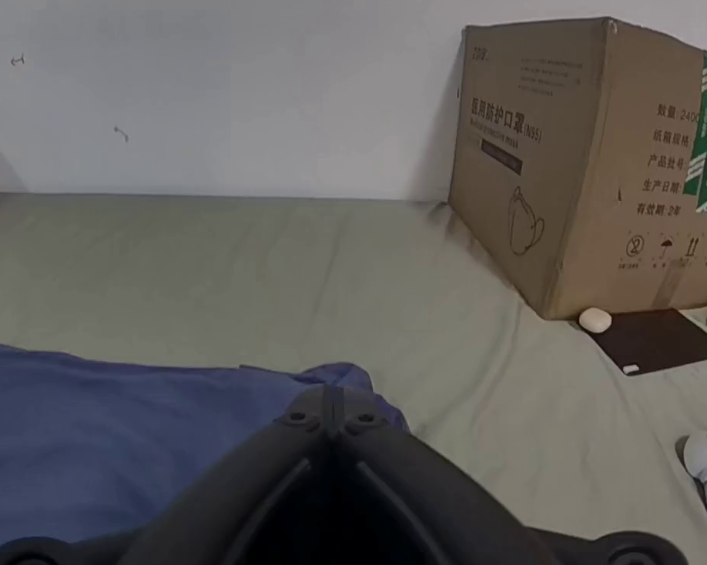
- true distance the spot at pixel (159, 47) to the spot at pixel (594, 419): 119 centimetres.
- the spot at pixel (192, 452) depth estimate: 41 centimetres.
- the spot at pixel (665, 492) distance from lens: 39 centimetres.
